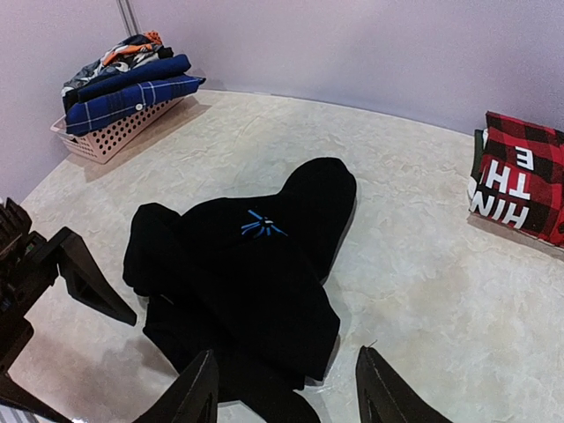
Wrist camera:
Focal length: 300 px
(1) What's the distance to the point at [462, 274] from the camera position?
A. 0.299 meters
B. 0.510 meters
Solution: A.
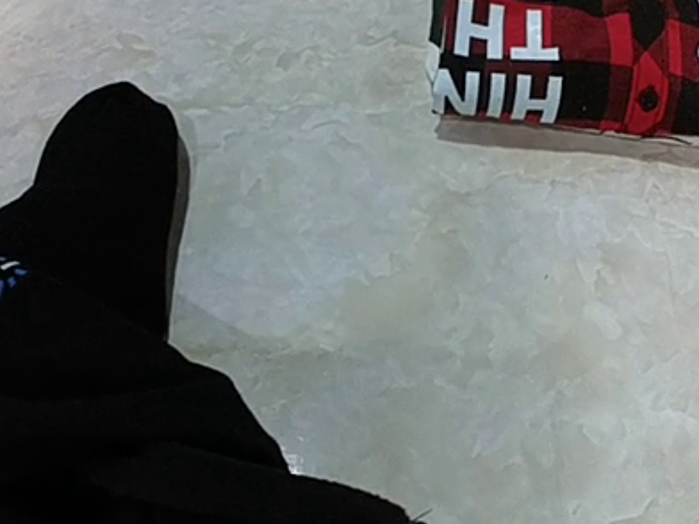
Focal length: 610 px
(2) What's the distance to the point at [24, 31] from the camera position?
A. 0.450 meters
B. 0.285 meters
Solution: A.
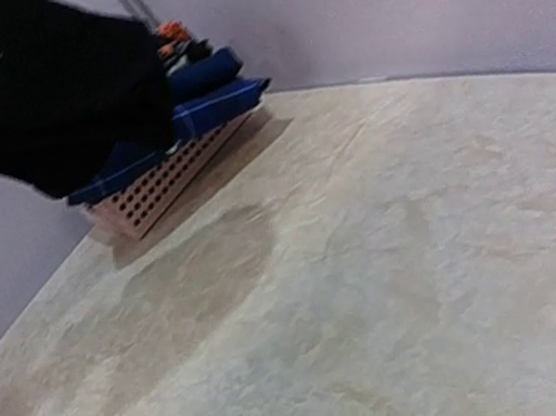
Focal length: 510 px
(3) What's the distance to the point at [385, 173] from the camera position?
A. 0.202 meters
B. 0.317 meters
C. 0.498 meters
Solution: C.
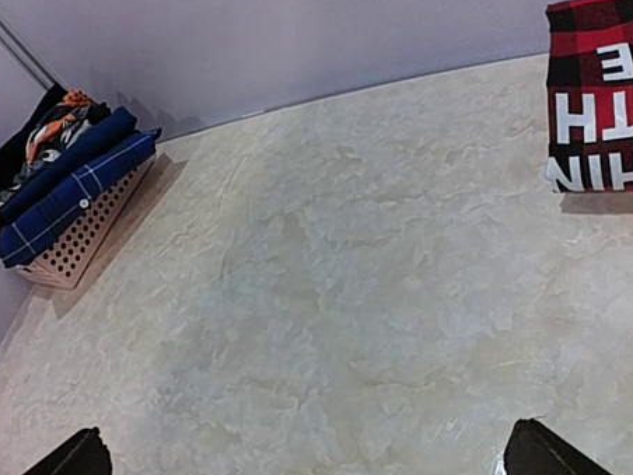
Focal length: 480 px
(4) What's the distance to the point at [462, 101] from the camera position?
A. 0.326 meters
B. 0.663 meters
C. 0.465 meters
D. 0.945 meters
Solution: C.
